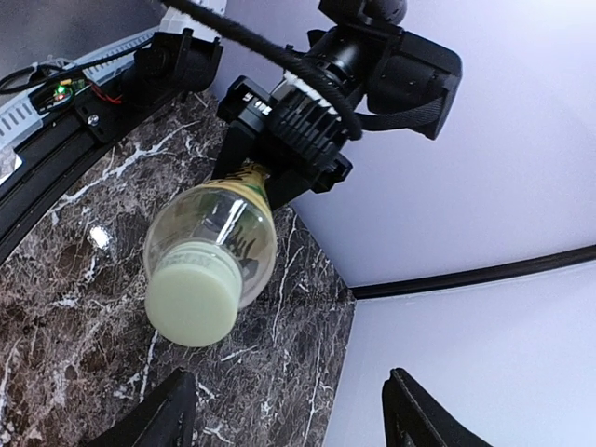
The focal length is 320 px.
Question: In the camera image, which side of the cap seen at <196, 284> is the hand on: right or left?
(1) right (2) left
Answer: (1)

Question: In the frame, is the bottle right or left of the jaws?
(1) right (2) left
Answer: (2)

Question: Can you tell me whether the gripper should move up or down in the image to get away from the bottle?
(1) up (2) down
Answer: (2)

